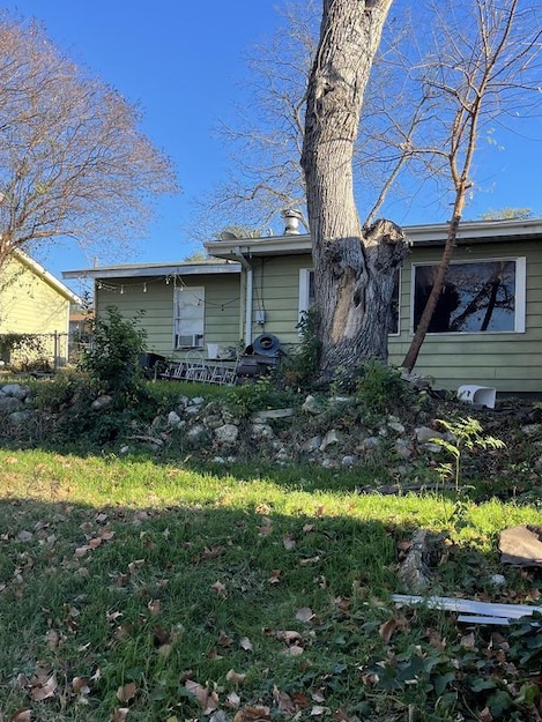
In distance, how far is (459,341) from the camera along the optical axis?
36.5ft

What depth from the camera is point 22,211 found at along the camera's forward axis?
18857mm

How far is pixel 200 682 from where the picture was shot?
2.85 meters

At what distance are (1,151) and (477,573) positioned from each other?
1822cm

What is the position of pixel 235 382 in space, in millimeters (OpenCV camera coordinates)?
(-631, 400, 11854)

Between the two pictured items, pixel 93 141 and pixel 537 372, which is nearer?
pixel 537 372

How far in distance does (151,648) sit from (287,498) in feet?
8.13

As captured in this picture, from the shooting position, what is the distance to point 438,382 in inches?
442

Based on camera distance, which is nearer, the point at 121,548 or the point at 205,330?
the point at 121,548

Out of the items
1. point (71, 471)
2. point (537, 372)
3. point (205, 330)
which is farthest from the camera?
point (205, 330)

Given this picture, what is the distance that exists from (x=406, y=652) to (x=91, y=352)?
6642mm

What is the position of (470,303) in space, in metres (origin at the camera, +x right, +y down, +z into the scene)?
(3.45, -0.99, 11.24)

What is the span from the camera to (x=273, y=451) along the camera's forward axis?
24.7 ft

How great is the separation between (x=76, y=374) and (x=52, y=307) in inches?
590

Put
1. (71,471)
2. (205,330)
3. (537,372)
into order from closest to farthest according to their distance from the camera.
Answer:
1. (71,471)
2. (537,372)
3. (205,330)

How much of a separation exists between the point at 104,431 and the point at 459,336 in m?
6.15

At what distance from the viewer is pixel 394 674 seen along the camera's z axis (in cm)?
250

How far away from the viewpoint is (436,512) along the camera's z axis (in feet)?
15.7

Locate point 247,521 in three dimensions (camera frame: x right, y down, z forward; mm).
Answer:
(-162, 1148, 4685)

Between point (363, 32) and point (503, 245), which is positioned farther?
point (503, 245)

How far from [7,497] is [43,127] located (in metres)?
15.8

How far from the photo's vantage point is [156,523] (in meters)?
4.70

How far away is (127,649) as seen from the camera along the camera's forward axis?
304cm
